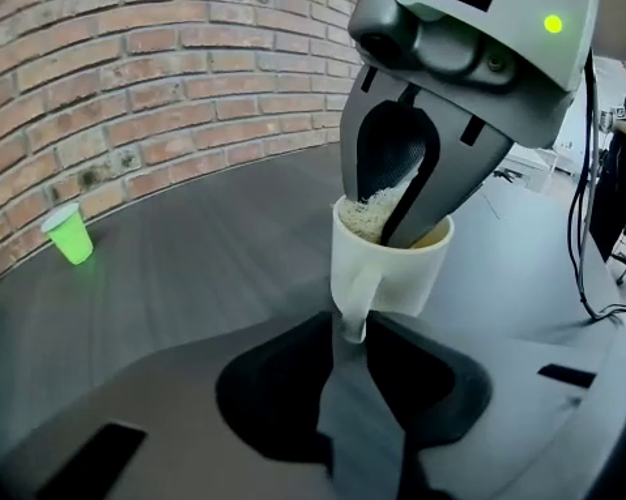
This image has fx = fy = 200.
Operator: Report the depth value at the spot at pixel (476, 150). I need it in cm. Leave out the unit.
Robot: 7.2
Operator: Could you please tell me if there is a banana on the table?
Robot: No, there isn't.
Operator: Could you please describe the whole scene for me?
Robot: A gripper in the foreground is at the handle of a white mug, while a second grey robotic gripper reaches into the mug with something pale and rough-textured. A bright green cup stands on the dark tabletop to the left, in front of a brick wall. Some cables and a cluttered background are visible on the right.
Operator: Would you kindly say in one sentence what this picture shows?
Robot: The picture shows two robotic grippers working at a white mug over a dark table, with a green cup and a brick wall behind.
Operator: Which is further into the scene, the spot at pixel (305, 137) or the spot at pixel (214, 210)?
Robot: spot at pixel (305, 137)
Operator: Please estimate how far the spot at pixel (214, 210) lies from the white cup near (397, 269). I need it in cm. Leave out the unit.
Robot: 33.9
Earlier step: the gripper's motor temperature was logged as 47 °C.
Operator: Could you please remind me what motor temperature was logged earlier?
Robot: The logged motor temperature was 47 °C.
